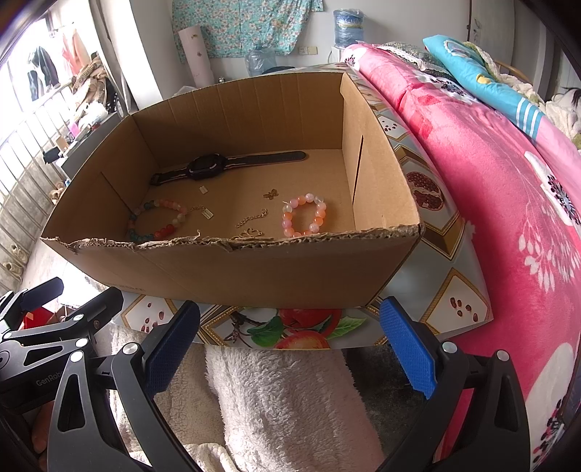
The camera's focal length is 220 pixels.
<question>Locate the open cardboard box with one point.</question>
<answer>(236,269)</answer>
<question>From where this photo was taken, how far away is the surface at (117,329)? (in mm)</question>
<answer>202</answer>
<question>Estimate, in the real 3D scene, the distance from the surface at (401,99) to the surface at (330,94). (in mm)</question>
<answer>291</answer>
